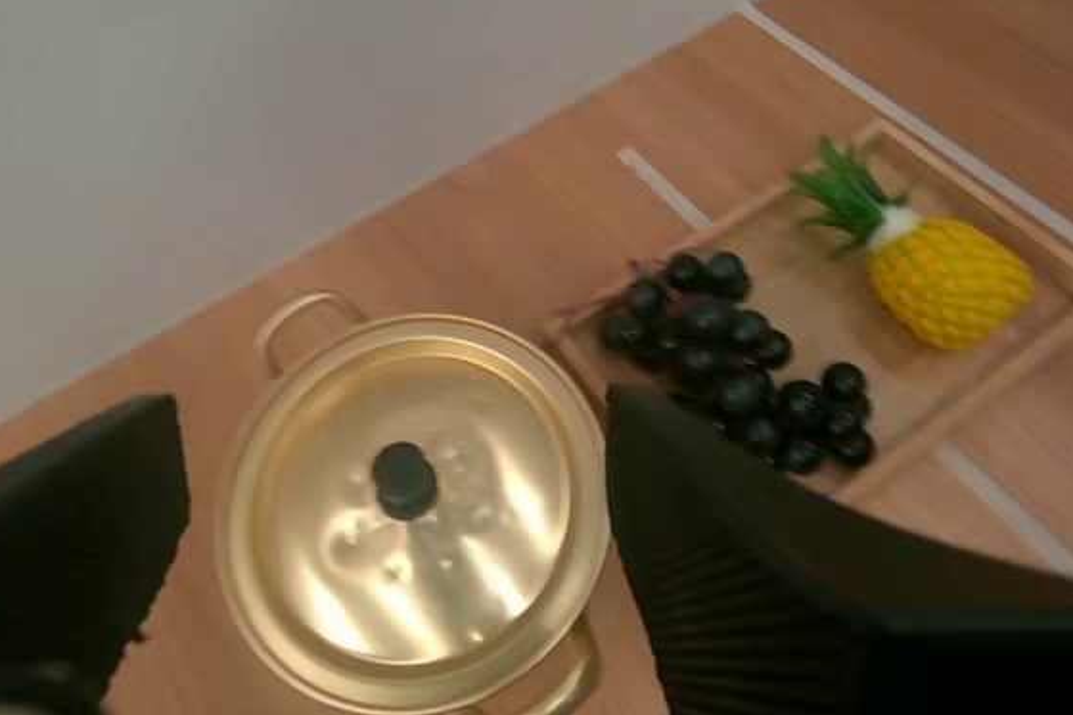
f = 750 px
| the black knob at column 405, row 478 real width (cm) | 2.3 |
